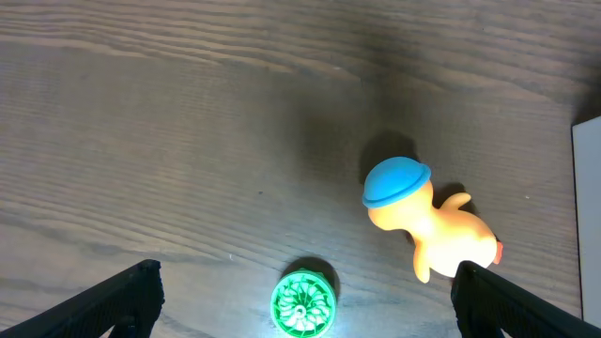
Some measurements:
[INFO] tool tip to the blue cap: 0.138 meters
